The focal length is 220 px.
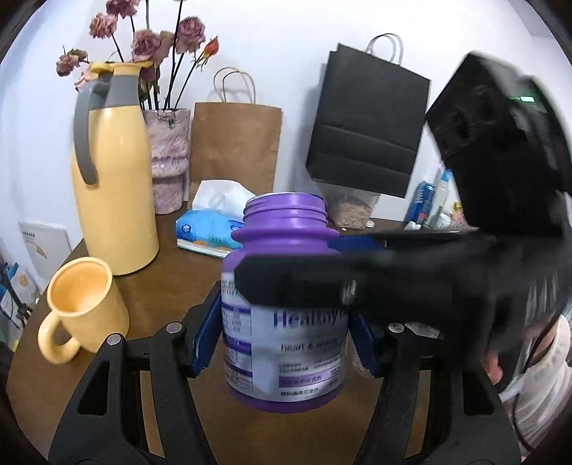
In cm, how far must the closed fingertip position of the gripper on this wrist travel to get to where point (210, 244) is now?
25.3

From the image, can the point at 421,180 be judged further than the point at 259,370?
Yes

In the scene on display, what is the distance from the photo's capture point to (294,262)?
68mm

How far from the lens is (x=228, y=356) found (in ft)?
0.269

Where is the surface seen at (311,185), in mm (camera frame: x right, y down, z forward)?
(76, -117, 608)

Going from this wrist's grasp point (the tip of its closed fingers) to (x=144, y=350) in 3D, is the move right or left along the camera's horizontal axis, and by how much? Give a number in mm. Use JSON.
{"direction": "left", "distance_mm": 52}

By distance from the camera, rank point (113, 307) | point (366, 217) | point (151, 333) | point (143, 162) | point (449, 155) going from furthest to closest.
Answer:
point (366, 217)
point (143, 162)
point (151, 333)
point (113, 307)
point (449, 155)

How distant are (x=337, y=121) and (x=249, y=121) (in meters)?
0.189

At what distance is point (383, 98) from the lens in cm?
38.7

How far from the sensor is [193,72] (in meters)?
0.393

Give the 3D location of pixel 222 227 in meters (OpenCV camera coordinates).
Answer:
(-0.103, 0.000, 0.357)

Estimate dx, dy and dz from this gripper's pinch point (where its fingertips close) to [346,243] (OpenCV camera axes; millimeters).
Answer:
(37, -25, -4)

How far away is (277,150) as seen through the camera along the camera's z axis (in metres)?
0.497

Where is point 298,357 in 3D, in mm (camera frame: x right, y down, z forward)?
(5, 49, 73)

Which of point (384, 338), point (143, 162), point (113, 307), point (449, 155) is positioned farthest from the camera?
point (143, 162)

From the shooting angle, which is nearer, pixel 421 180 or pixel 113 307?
pixel 113 307

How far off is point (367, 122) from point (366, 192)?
7.40 inches

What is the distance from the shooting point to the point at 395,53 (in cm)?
41.6

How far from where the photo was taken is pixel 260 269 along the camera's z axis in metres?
0.069

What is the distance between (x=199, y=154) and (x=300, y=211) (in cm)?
45.3

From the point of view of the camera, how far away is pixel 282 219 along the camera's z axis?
9.4 cm

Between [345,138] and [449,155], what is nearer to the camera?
[449,155]

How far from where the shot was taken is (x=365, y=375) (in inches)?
8.42

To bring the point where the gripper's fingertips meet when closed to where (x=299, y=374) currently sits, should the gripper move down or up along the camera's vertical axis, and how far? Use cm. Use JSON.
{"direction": "down", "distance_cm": 2.2}

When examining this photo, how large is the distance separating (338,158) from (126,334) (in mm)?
493

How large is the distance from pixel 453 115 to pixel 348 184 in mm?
406

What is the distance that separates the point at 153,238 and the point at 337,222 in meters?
0.437
